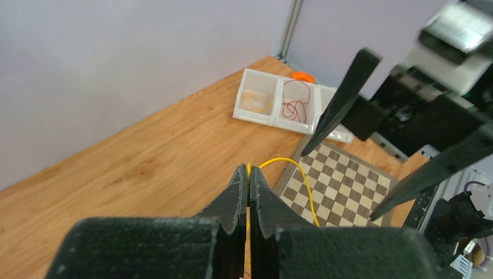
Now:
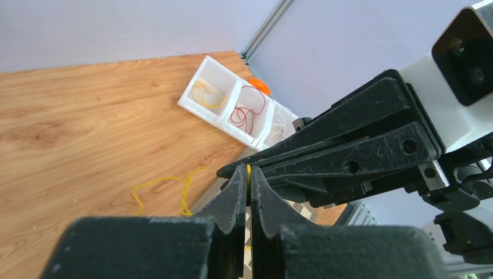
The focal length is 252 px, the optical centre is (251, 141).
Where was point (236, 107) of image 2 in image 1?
[285, 102]
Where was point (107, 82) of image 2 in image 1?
[176, 119]
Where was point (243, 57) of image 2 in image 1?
[280, 57]
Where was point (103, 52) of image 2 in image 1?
[167, 97]
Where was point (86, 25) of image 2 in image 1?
[150, 81]
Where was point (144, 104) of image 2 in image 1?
[207, 126]
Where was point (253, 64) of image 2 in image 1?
[291, 60]
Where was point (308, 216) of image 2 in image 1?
[387, 183]
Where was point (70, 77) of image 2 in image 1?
[150, 123]
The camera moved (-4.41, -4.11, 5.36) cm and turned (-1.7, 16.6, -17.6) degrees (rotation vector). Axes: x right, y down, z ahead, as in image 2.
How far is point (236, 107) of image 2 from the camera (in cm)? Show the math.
Match in image 1: (285, 102)
Lens distortion: small
Without the rotation = (285, 102) rotated by (1.7, -16.6, 17.6) degrees = (224, 95)
Parallax in x = 224 - 236 = -12 px
Pixels from centre = 224 - 251 = -27 px
Depth = (focal length * move right - pixels from centre * move ahead) / parallax = (252 * (-4.41) - (-27) * 5.36) / (-12) = (-1111.32 - (-144.72)) / (-12) = -966.6 / (-12) = 80.5 cm
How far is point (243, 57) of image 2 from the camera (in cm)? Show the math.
Match in image 1: (280, 57)
Lens distortion: small
Without the rotation = (280, 57) rotated by (1.7, -16.6, 17.6) degrees = (233, 51)
Parallax in x = 233 - 243 = -10 px
Pixels from centre = 233 - 251 = -18 px
Depth = (focal length * move right - pixels from centre * move ahead) / parallax = (252 * (-4.41) - (-18) * 5.36) / (-10) = (-1111.32 - (-96.48)) / (-10) = -1014.84 / (-10) = 101.5 cm
